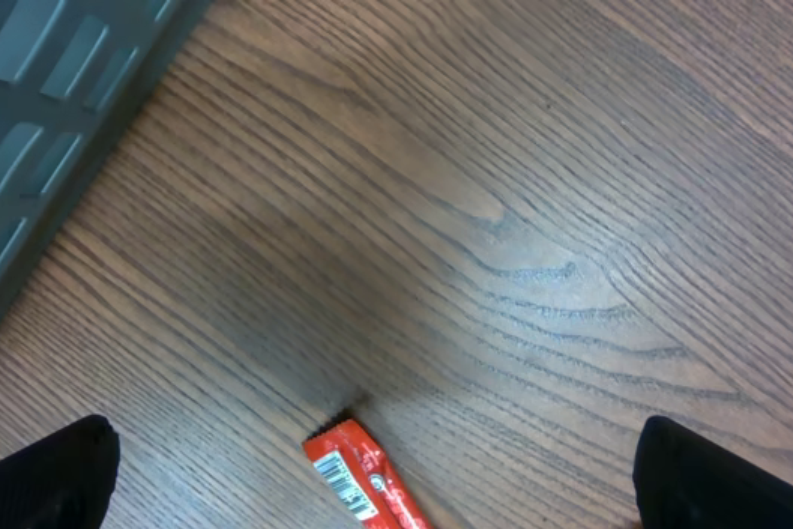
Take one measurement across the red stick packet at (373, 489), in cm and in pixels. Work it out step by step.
Actual size ≈ 2.6 cm
Edges: (349, 508), (394, 473)
Size in pixels = sqrt((394 - 349)^2 + (508 - 473)^2) = 57 px
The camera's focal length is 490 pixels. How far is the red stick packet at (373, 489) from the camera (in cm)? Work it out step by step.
Depth = focal length * actual size / size in pixels = 490 * 2.6 / 57 = 22.4 cm
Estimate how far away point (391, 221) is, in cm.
21.9
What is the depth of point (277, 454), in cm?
23.0
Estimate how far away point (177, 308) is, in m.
0.23
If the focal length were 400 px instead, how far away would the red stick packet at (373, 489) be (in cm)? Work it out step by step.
Depth = focal length * actual size / size in pixels = 400 * 2.6 / 57 = 18.2 cm
